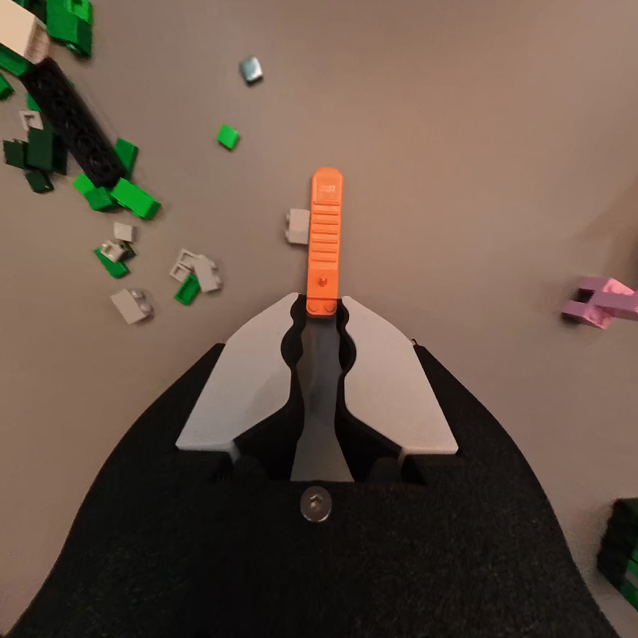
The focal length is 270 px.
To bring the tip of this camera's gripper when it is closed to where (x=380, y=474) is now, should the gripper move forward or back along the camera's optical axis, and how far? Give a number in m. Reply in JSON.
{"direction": "back", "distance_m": 0.086}

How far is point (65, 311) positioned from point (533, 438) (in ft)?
0.966

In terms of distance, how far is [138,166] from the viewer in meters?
0.129

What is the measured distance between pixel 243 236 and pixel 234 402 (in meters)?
0.095

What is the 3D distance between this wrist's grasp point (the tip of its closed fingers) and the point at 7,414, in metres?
0.193

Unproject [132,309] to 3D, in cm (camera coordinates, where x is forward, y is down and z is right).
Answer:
(13.9, -0.5, -9.7)

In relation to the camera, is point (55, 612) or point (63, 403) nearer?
point (55, 612)

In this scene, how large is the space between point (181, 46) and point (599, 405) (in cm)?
31.0

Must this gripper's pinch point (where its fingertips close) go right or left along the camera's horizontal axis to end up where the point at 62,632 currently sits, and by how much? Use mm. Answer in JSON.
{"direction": "left", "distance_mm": 35}

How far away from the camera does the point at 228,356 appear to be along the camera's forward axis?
3.49 inches

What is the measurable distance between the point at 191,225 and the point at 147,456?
0.372ft

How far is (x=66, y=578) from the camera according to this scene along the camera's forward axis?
44mm

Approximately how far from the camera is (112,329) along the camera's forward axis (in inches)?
5.80

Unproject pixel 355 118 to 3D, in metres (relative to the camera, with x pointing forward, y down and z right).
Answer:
(0.130, -0.097, 0.018)

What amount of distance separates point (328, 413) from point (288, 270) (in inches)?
3.59

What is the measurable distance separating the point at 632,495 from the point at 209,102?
37.1 cm

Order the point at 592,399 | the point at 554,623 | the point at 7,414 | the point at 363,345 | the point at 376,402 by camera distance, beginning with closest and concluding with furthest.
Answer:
1. the point at 554,623
2. the point at 376,402
3. the point at 363,345
4. the point at 7,414
5. the point at 592,399

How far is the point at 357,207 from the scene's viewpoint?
0.140 metres

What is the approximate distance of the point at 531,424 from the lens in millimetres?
177

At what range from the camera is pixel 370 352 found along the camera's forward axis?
0.298 feet

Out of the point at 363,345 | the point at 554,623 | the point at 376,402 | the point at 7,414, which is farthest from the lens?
the point at 7,414

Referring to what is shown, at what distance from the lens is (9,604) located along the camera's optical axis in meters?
0.188

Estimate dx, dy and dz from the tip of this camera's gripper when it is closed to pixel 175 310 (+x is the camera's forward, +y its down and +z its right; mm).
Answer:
(4, 5, -79)

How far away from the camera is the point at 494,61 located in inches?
5.00

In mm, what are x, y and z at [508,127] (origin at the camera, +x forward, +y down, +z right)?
(134, -96, 95)

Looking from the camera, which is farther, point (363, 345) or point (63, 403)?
point (63, 403)

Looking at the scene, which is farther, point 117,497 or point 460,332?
point 460,332
